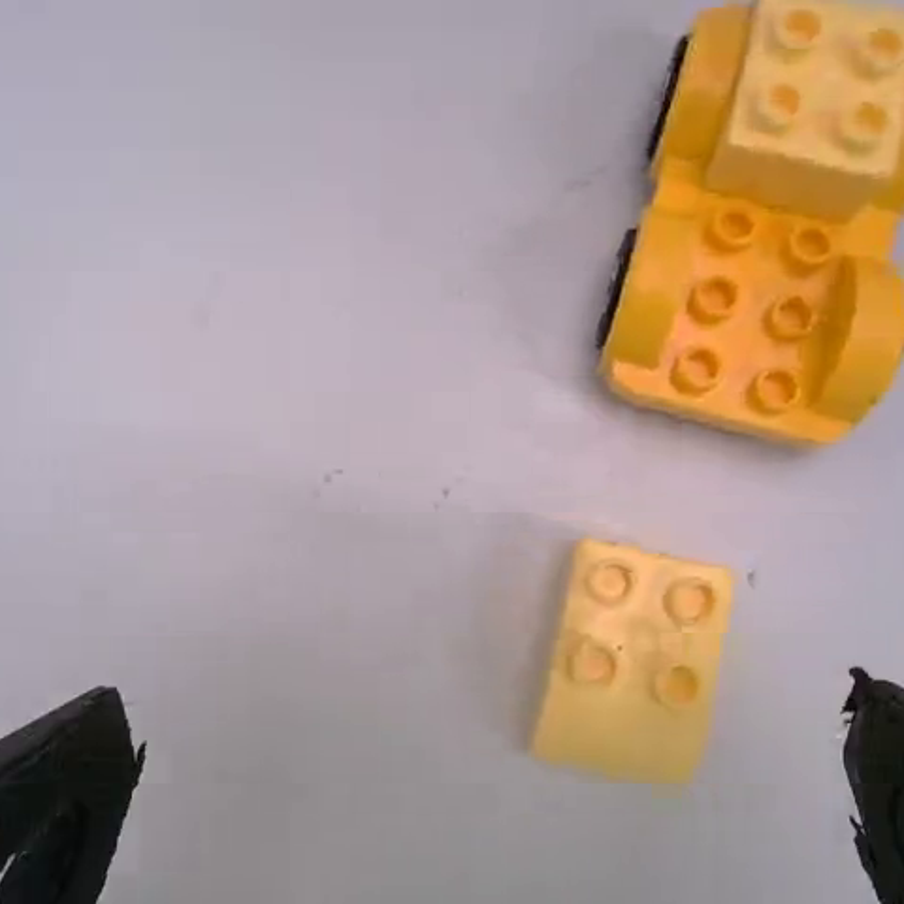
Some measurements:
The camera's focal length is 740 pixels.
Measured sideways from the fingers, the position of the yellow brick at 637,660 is 29 mm right.
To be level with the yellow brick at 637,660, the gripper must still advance 42 mm.
